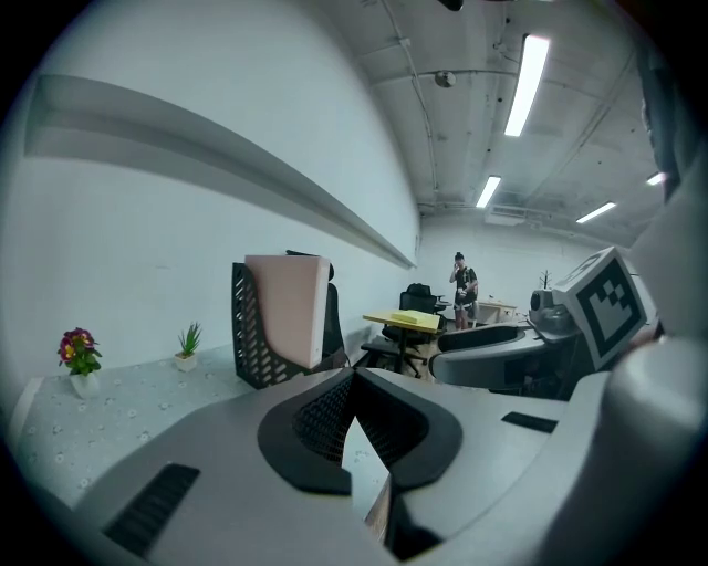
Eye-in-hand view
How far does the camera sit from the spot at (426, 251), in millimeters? 4558 mm.
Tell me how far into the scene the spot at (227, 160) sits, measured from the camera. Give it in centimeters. 47.3 cm.
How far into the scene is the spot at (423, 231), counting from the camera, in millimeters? 4602 mm.
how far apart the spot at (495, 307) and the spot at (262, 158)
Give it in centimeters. 499.8 cm.
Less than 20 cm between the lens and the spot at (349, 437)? No.
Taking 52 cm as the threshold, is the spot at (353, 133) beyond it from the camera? Yes.
